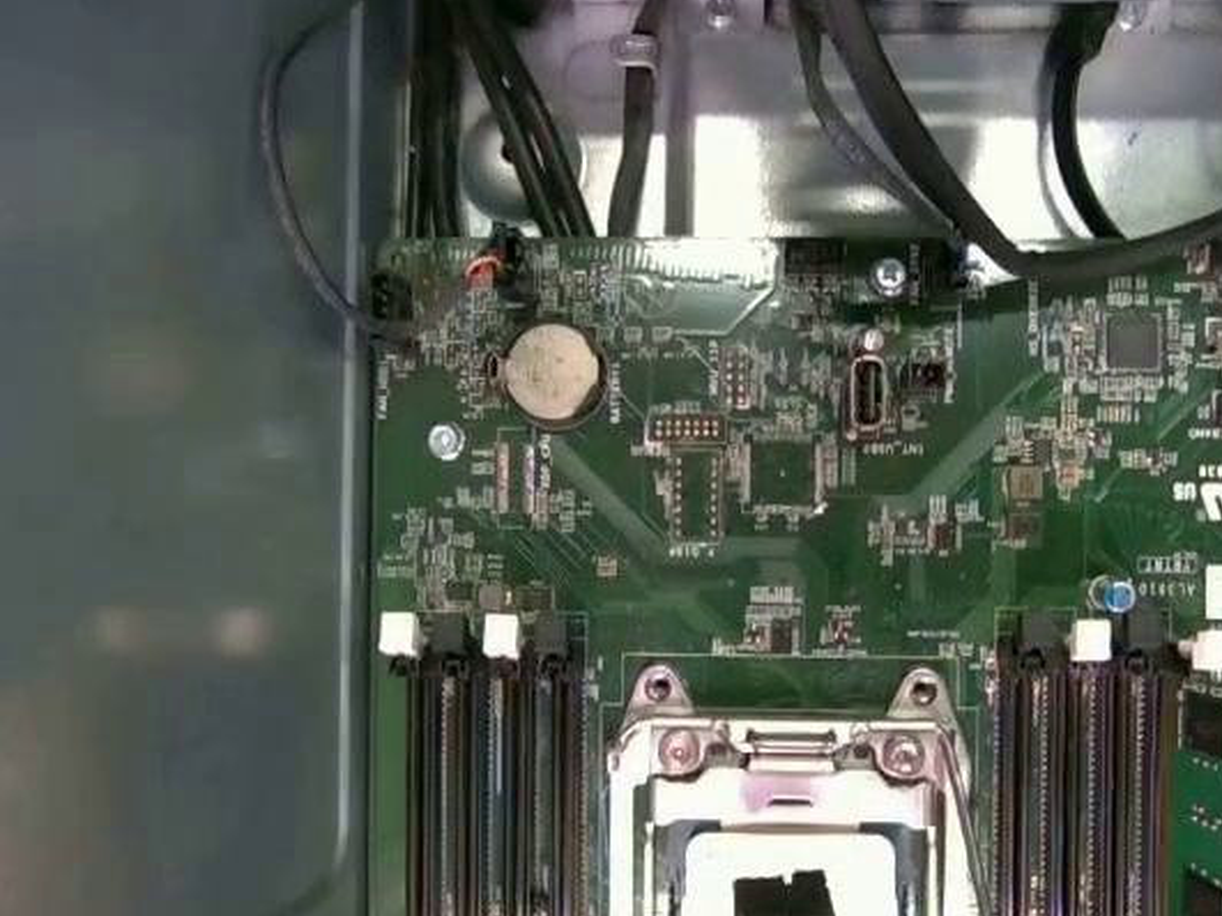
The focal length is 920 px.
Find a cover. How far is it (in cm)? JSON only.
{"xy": [776, 774], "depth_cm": 18.7}
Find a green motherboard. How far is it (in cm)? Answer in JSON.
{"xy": [921, 507], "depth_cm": 19.4}
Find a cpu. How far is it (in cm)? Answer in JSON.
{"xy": [700, 866], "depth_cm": 18.6}
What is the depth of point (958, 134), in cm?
20.8
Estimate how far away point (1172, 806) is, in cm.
18.4
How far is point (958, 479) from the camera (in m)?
0.194
